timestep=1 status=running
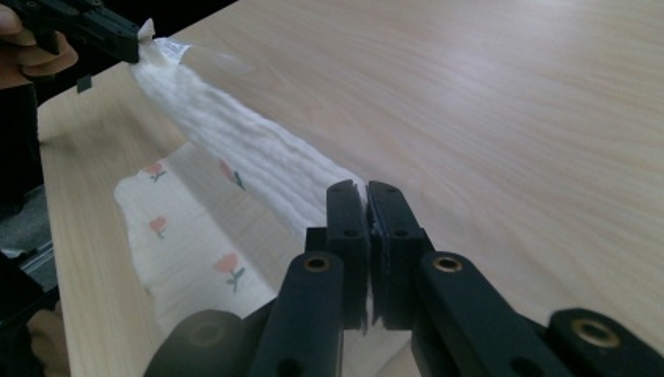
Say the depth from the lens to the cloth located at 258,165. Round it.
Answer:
18cm
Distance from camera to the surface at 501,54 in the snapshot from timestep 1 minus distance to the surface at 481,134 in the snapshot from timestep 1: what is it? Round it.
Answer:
6cm
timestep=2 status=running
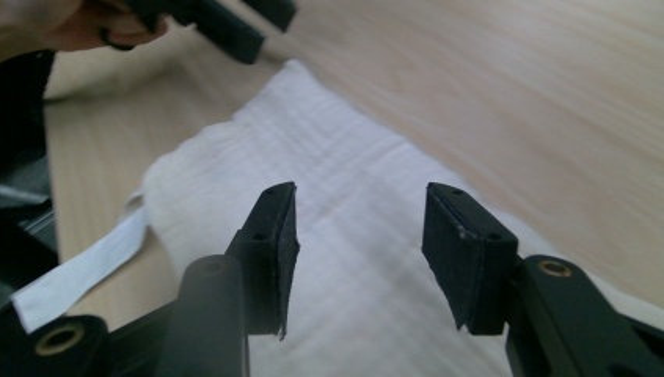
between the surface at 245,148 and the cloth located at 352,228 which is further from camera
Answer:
the surface at 245,148
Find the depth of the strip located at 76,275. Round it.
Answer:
20cm
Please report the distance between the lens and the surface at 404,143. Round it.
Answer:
20cm
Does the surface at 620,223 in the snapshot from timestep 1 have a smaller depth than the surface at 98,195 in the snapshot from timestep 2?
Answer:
yes
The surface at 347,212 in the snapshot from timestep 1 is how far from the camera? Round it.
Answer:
9cm
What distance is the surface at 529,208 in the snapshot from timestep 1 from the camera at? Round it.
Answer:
21cm
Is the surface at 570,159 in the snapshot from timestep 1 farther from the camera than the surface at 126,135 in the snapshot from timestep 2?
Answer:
no
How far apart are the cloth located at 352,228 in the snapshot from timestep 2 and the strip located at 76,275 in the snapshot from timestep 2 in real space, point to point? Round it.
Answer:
17cm
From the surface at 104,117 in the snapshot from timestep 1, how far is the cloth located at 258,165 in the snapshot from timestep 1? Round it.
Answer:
35cm
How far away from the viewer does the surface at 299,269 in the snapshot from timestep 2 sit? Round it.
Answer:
17cm
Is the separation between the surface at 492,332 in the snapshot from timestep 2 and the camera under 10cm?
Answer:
yes
